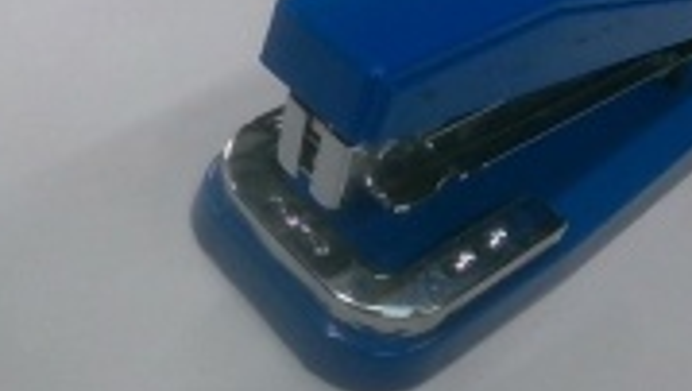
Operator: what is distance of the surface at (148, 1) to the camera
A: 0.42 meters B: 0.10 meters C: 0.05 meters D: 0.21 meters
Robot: D
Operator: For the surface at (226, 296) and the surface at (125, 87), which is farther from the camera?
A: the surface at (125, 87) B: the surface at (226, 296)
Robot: A
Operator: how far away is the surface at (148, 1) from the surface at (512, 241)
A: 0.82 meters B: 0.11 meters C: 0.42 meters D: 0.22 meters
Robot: B
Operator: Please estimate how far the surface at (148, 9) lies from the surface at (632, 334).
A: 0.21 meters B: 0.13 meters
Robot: B
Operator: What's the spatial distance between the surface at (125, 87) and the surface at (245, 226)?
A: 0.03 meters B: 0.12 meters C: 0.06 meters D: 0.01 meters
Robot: C
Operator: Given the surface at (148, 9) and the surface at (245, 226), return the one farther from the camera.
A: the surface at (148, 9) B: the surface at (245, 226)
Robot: A
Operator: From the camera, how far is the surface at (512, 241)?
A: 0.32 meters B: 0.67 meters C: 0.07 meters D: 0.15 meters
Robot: D
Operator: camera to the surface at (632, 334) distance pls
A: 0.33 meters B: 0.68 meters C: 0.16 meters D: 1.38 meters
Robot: C
